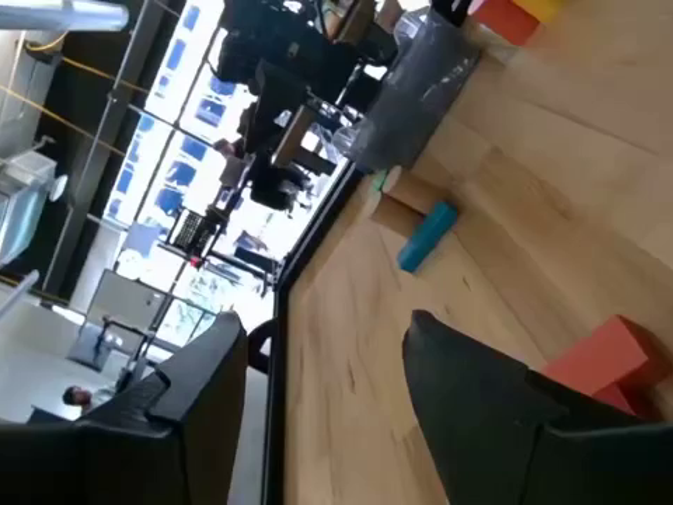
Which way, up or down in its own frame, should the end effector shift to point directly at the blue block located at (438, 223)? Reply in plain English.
In the gripper frame, pointing straight at the blue block located at (438, 223) requires the gripper to move down.
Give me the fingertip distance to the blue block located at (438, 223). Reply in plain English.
The distance separating the blue block located at (438, 223) from the fingertips is 32.3 cm.
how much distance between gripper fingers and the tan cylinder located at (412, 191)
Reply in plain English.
The gap between the jaw tips and the tan cylinder located at (412, 191) is about 36.0 cm.
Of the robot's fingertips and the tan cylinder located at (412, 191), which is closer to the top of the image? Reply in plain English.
The tan cylinder located at (412, 191) is nearer the top of the image than the robot's fingertips.
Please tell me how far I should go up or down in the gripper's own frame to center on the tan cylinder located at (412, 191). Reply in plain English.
The TCP, moving up or down in the gripper frame to center on the tan cylinder located at (412, 191), needs to go 3.5 cm down.
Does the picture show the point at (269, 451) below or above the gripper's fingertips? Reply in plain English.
The point at (269, 451) appears below the gripper's fingertips in the picture.
